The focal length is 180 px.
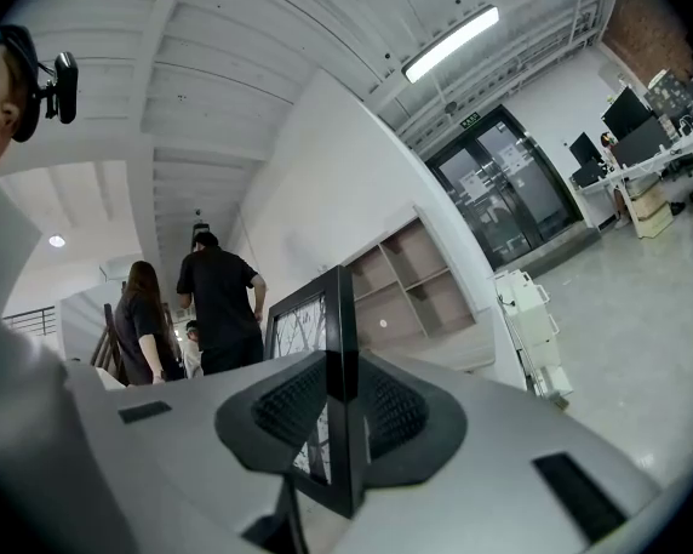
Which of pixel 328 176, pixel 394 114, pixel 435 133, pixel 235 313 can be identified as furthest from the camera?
pixel 435 133

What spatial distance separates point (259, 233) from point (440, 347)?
1990 mm

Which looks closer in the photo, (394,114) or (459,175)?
(394,114)

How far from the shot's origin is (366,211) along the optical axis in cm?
105.1

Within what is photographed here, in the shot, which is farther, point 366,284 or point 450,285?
point 366,284

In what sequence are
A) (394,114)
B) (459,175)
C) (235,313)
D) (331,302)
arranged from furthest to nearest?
(459,175) → (394,114) → (235,313) → (331,302)

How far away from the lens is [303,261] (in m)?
1.50

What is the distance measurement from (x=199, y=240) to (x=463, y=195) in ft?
12.54

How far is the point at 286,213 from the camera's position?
1540 millimetres

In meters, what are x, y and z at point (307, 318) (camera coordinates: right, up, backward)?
(-0.030, -0.032, -0.137)

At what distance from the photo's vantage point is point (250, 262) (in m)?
2.21

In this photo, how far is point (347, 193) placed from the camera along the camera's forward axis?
110.8cm

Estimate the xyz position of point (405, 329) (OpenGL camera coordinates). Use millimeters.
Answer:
(350, -313, -1054)

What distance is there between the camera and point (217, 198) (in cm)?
187.6

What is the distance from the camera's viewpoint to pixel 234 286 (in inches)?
40.74

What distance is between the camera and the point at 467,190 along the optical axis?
108.46 inches

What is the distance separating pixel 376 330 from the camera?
3.910 ft

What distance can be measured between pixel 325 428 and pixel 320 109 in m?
1.71

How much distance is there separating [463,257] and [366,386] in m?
0.89

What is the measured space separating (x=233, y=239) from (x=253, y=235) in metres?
0.81

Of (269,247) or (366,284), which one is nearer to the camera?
(366,284)

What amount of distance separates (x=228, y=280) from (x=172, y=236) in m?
2.07

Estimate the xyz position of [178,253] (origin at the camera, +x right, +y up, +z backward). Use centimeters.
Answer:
(-272.5, 32.9, -231.1)
